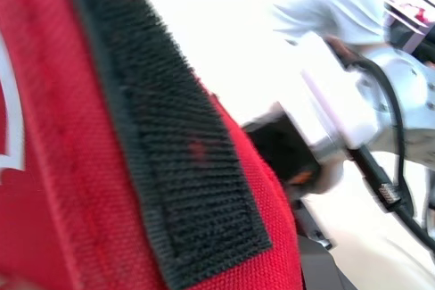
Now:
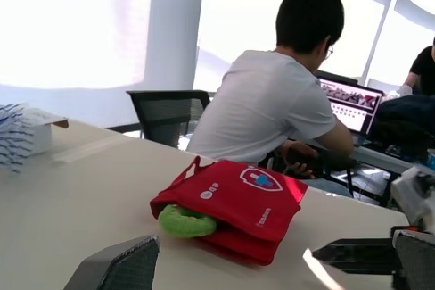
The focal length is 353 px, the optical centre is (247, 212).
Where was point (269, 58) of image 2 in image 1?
out of view
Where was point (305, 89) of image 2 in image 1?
out of view
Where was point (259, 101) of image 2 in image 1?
out of view
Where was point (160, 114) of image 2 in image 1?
out of view
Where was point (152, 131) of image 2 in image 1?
out of view
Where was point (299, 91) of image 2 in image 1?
out of view
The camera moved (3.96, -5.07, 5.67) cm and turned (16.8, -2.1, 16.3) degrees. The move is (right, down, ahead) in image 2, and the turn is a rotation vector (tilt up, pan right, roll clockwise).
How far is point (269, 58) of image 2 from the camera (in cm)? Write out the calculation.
Same point in image 1: out of view, so can't triangulate
Depth by eye: about 100.1 cm
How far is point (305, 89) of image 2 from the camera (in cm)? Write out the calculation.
Same point in image 1: out of view, so can't triangulate
Depth by eye: about 98.1 cm
